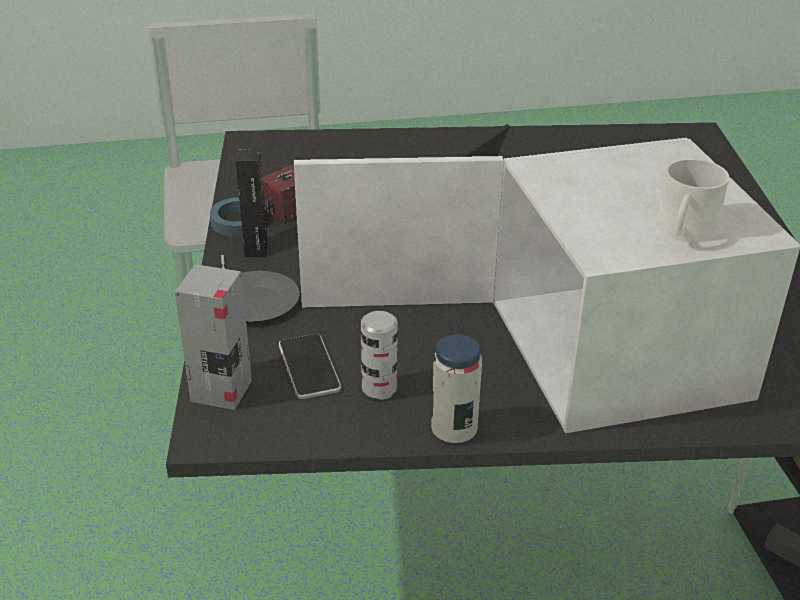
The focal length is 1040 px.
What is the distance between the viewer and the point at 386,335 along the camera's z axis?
58.47 inches

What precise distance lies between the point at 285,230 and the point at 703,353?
0.827m

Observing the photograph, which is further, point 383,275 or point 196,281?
point 383,275

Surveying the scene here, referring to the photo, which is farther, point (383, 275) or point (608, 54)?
point (608, 54)

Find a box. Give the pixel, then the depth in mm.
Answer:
[252,202], 1806 mm

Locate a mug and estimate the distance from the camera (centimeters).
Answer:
[690, 203], 138.2 centimeters

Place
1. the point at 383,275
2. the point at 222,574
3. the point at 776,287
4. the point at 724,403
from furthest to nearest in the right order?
the point at 222,574 → the point at 383,275 → the point at 724,403 → the point at 776,287

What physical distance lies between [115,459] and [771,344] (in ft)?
5.380

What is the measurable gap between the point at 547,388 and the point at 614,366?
15.0 centimetres

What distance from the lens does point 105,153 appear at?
382.0 centimetres

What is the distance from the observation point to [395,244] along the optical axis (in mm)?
1682

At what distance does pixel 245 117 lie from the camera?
2.750 meters

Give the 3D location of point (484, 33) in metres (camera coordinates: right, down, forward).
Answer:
(0.321, -1.012, 3.932)

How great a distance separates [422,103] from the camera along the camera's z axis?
159.55 inches

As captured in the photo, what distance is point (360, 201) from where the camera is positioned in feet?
5.352

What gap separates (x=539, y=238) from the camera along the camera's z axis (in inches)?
67.01

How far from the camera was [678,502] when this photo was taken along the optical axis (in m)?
2.433

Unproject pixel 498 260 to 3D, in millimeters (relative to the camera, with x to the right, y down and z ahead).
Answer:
(162, -65, 1707)

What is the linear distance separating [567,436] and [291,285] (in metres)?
0.557
